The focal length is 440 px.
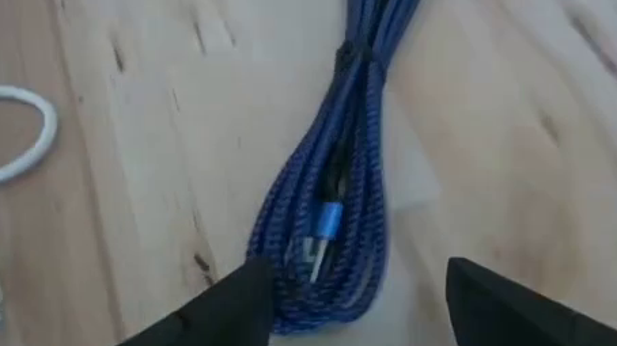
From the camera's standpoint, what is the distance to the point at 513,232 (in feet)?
0.42

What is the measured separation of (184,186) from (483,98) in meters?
0.10

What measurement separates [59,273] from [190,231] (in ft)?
0.12

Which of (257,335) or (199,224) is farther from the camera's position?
(199,224)

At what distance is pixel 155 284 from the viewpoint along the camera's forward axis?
0.12m

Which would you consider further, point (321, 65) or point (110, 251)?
point (321, 65)

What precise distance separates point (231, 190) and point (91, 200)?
3.9 centimetres

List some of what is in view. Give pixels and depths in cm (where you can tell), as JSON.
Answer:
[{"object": "blue cable", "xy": [339, 210]}, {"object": "table", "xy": [590, 156], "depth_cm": 14.1}]

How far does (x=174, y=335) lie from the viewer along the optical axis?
6.6cm

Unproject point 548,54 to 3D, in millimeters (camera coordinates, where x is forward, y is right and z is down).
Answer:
(157, 85, -42)

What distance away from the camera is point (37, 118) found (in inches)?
5.36

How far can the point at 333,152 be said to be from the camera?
0.13 metres

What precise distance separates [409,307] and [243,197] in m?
0.06

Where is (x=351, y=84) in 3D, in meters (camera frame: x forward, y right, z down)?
(0.139, 0.013, -0.027)

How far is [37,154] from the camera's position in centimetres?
13.0

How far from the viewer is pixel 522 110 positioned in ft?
0.48

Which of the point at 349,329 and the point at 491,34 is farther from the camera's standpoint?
the point at 491,34

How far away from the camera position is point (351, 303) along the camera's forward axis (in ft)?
0.38
